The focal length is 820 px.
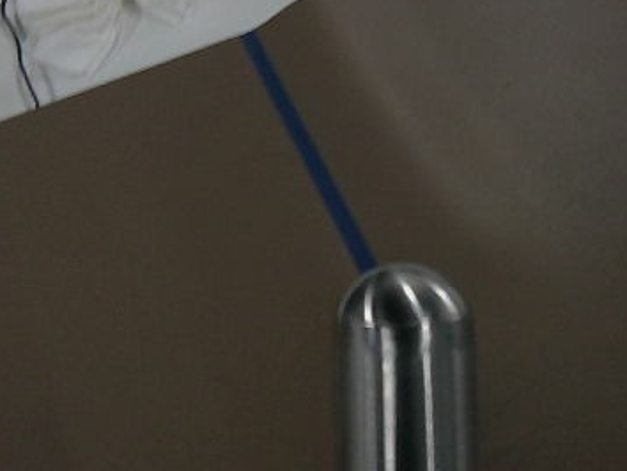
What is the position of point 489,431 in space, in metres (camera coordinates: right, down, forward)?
(0.078, 0.086, 0.363)

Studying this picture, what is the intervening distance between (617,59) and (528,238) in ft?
0.422

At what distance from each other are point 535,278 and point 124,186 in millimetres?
229

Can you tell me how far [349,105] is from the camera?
1.539 feet

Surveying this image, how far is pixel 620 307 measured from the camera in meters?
0.381

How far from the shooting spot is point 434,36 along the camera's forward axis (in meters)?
0.486

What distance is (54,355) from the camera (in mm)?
419

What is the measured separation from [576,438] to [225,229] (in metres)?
0.203

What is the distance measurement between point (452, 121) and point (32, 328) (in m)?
0.247

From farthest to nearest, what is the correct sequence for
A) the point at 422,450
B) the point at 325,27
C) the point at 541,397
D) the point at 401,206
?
the point at 325,27 > the point at 401,206 > the point at 541,397 > the point at 422,450

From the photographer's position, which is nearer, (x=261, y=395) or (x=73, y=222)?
(x=261, y=395)

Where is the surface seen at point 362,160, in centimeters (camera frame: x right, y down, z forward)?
(2.7, -4.1, 44.8)

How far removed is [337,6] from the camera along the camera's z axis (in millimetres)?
512

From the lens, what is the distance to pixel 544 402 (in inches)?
14.39

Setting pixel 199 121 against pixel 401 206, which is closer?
pixel 401 206

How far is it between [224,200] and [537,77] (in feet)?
0.620

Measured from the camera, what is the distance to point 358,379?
14.5cm

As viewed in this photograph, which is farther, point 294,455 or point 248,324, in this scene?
point 248,324

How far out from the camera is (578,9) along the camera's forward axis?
478mm

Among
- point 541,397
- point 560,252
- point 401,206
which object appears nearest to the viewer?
point 541,397

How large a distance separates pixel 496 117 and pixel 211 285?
179mm

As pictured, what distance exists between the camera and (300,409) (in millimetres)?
383

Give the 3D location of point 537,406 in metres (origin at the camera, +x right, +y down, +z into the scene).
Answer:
(0.100, 0.076, 0.365)
